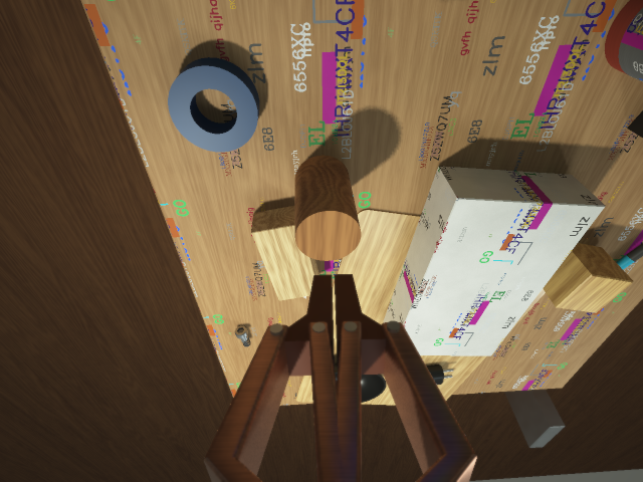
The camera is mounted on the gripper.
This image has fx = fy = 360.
**Question:** Per the end effector's camera, does it need to go up or down to point at the charger?
**Answer:** down

**Question:** Per the end effector's camera, does it need to go up or down to point at the bolt?
**Answer:** down

**Question:** Per the end effector's camera, does it need to go up or down to point at the surface at (615, 81)?
**Answer:** up

**Question:** How far does the arm still need to advance before the fingertips are even with the battery, in metres? A rough figure will do.
**Answer:** 0.20

**Question:** Distance the end effector must still advance to draw level with the block located at (587, 280), in metres? A rough figure will do.
**Answer:** 0.15

**Question:** lateral offset of the roll of tape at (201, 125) from the end effector's fingertips. [metres] A rough figure will do. Use signs: + is right.
**Answer:** -0.09

